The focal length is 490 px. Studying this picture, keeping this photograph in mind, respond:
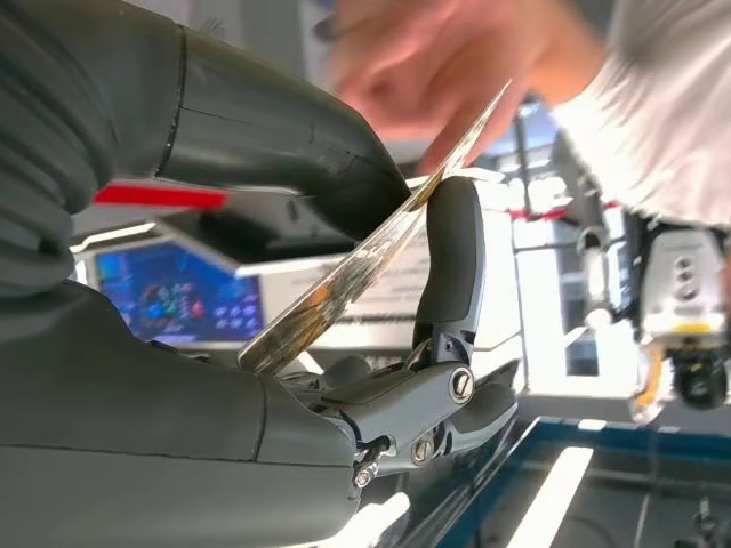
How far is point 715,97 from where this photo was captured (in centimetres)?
53.8

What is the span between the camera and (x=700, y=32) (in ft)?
1.73

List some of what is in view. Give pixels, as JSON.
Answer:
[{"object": "card", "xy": [370, 257]}]

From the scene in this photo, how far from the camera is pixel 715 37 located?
52.0 centimetres

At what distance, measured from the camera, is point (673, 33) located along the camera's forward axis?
21.34 inches
